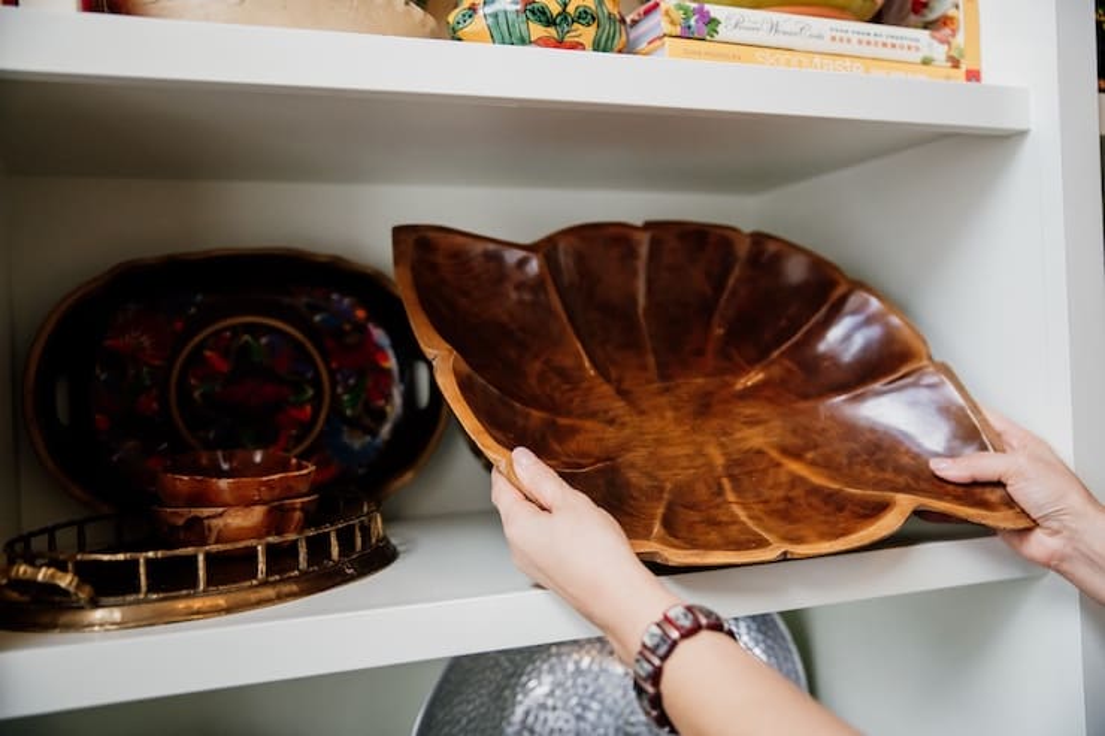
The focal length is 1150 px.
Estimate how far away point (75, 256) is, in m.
1.03
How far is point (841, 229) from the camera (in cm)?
114.9
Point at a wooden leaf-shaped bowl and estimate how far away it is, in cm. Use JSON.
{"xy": [698, 384], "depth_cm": 100.9}
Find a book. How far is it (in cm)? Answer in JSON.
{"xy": [801, 60], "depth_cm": 91.1}
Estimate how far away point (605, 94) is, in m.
0.81
